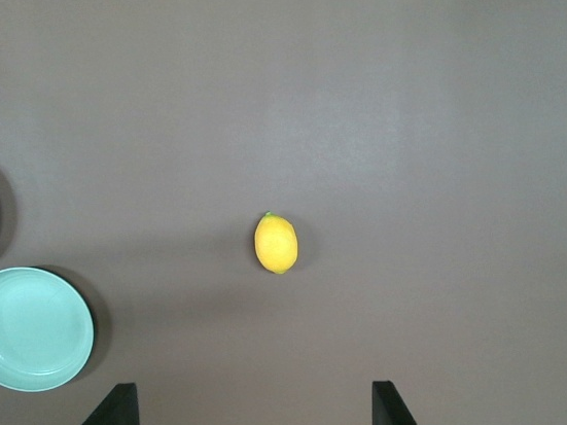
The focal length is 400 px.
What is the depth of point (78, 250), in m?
0.607
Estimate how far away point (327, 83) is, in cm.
57.9
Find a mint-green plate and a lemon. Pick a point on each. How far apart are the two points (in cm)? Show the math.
Mint-green plate: at (25, 328), depth ≈ 61.4 cm
Lemon: at (276, 244), depth ≈ 55.4 cm
Difference in the image plane ≈ 41.3 cm
Depth difference = 61.4 − 55.4 = 6.0 cm
Distance = √(difference in the image plane² + depth difference²) = √(41.3² + 6.0²) = 41.7 cm
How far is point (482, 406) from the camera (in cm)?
65.7
